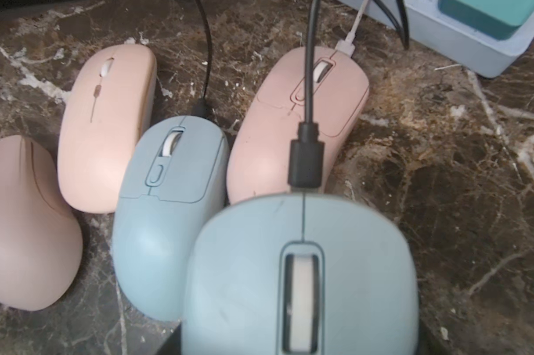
If the blue mouse @ x=173, y=193 slides right in the image, does the sideways gap between it and the pink mouse @ x=257, y=166 get smaller? yes
Which horizontal direction in the camera image points from the pink mouse @ x=257, y=166 toward the blue mouse @ x=173, y=193: right or left? left
